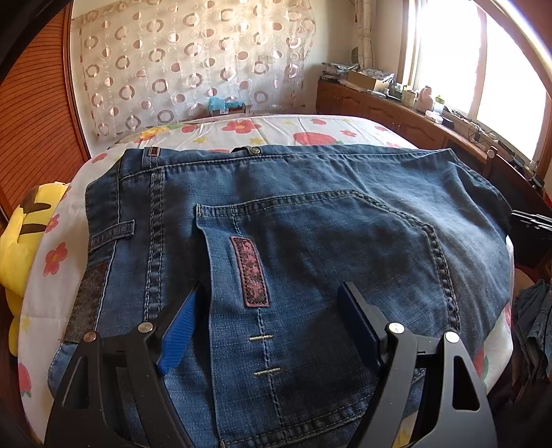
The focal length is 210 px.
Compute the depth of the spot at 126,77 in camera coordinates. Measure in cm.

Approx. 112.3 centimetres.

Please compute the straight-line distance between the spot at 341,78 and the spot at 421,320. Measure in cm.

Approx. 209.8 centimetres.

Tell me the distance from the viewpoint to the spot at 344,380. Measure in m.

Approx. 0.077 metres.

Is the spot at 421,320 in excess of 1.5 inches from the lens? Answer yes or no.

Yes.

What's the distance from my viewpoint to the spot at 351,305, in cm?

Approx. 8.8 centimetres.

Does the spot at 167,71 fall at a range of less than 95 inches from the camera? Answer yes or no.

Yes.

